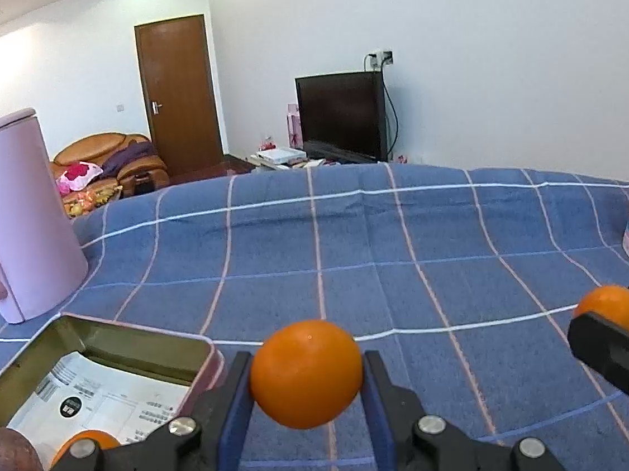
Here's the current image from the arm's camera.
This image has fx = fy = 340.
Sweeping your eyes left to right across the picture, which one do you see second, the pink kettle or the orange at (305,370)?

the orange

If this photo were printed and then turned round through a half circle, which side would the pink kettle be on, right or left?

right

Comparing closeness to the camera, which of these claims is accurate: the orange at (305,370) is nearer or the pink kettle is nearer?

the orange is nearer

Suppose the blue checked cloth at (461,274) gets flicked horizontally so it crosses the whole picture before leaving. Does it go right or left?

left

